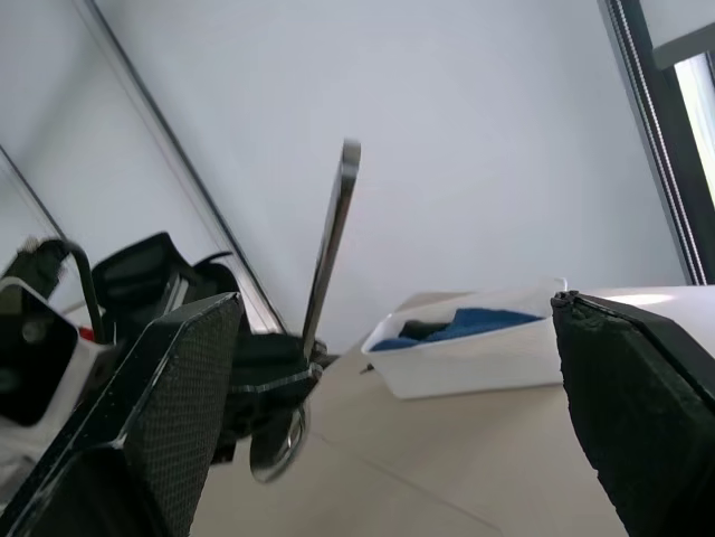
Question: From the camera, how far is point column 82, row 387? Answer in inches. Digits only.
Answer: 6.8

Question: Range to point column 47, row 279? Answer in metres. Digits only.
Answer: 0.176

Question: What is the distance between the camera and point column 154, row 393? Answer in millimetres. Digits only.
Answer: 62

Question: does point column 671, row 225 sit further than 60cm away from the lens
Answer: yes

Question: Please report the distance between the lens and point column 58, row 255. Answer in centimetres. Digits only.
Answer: 18.2

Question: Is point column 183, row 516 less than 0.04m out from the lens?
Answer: no

